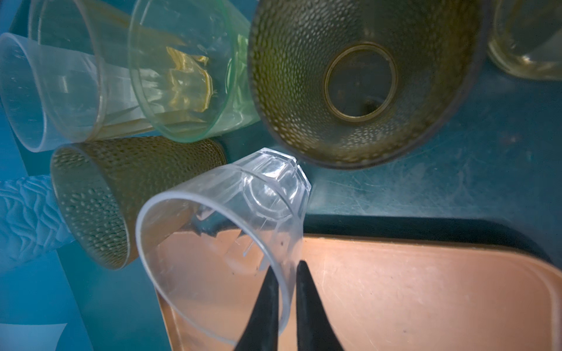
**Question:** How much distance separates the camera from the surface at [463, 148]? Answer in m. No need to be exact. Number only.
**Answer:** 0.12

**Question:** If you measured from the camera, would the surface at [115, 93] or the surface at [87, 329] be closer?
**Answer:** surface at [115, 93]

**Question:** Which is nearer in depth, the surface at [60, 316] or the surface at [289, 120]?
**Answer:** surface at [289, 120]

